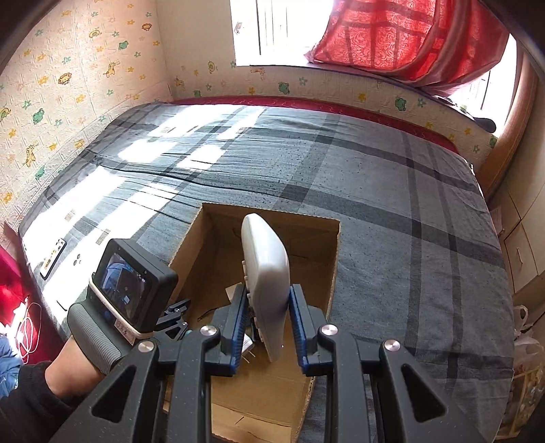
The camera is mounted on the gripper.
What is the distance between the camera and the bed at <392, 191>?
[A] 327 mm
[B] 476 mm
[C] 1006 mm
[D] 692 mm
[B] 476 mm
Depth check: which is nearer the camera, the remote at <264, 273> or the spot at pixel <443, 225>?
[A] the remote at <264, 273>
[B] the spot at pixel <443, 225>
[A] the remote at <264, 273>
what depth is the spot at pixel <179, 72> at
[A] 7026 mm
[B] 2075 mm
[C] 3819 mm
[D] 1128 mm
[D] 1128 mm
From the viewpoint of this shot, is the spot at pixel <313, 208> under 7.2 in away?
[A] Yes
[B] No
[B] No
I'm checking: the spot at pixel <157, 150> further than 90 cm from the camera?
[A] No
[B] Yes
[A] No
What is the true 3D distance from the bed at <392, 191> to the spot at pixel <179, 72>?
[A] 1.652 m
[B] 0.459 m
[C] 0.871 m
[A] 1.652 m
